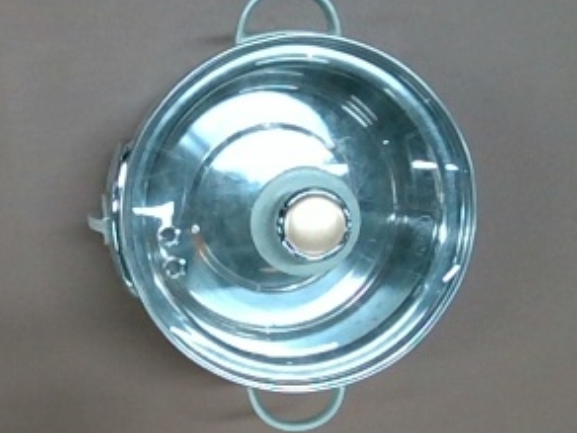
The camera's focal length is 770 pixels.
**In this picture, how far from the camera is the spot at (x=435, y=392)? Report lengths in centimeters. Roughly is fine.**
69 cm

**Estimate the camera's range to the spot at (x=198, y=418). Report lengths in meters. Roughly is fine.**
0.65 m

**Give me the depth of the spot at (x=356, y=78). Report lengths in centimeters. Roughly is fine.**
55 cm

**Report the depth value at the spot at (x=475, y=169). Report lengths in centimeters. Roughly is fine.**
68 cm

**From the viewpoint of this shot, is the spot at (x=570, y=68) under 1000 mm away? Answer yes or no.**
yes

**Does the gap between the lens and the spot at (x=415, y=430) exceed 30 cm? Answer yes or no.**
yes

